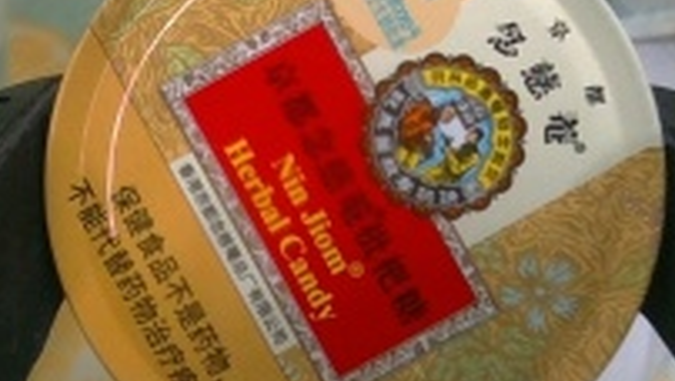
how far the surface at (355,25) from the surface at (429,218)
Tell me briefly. Estimated: 21 millimeters.
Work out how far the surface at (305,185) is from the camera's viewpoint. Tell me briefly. About 74 millimeters.
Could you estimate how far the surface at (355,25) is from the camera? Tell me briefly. I'd say 74 millimeters.
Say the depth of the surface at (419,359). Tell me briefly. 75 millimeters, roughly.
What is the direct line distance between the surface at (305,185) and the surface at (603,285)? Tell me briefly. They're about 32 millimeters apart.
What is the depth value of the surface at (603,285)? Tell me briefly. Close to 76 millimeters.
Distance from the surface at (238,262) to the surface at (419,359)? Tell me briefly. 21 millimeters
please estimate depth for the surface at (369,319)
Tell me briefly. Close to 74 millimeters.
